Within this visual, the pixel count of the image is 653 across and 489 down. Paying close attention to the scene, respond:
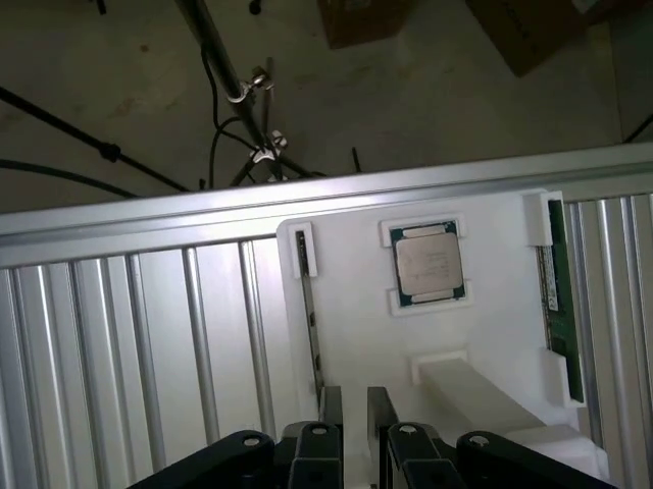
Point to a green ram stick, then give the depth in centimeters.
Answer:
(558, 294), 26.7 centimeters

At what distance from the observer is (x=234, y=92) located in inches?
17.17

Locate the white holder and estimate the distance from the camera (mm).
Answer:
(357, 306), 278 mm

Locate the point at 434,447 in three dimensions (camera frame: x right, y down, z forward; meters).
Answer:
(0.027, 0.050, 0.099)

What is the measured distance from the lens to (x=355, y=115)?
1.129 m

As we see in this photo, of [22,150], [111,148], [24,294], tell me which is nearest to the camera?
[24,294]

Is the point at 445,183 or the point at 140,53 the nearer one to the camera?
the point at 445,183

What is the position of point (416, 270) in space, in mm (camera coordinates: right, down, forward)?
(61, 14, 267)

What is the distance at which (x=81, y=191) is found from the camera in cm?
109.0

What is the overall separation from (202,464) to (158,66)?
1250 mm

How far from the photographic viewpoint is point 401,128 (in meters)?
1.133

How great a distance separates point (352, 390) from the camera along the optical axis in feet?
0.912

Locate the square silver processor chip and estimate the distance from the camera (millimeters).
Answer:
[429, 263], 267 millimeters

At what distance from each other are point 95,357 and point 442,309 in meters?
0.242

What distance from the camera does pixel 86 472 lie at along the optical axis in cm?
27.6

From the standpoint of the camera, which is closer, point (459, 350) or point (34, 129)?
point (459, 350)

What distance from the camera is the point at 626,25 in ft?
3.685

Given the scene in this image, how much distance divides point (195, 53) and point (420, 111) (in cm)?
65.7

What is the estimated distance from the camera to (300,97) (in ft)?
3.693
